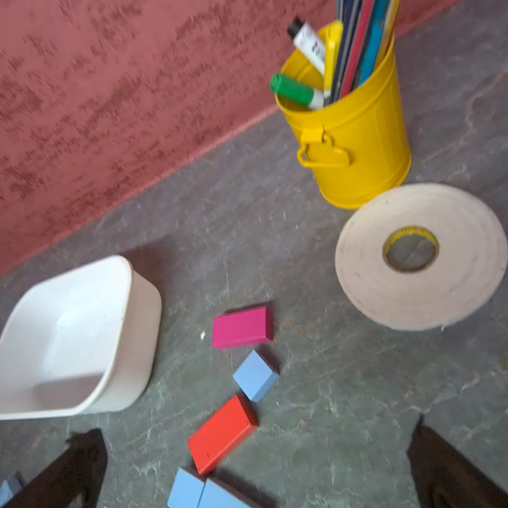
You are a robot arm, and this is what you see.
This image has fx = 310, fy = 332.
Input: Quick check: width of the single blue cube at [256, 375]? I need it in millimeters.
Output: 32 millimeters
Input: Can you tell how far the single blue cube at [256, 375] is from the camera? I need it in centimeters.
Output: 27.3 centimeters
